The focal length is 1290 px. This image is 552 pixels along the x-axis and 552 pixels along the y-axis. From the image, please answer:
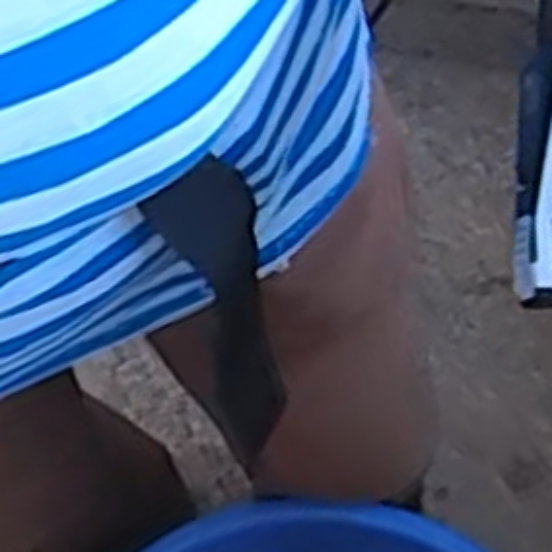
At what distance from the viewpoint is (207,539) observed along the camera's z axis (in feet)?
2.618

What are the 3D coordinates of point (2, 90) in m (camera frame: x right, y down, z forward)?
(-0.042, -0.029, 0.202)

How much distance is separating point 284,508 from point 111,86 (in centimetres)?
61.1

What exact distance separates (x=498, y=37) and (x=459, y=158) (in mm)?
137

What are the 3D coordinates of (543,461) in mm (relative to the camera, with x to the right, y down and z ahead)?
(247, 171, 1185)

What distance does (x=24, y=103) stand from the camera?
0.207 metres

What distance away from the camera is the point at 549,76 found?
332 millimetres

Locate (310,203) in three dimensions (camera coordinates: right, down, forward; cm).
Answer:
(1.3, -2.9, 50.5)

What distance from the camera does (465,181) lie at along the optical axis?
52.07 inches

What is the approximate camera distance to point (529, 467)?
1177mm

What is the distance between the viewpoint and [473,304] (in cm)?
124.8

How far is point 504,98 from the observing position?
52.77 inches

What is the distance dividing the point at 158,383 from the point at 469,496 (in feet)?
1.027

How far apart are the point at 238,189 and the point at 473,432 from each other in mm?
817

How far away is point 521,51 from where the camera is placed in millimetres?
1345

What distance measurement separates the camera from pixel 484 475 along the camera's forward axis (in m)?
1.141

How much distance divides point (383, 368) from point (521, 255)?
0.372 meters
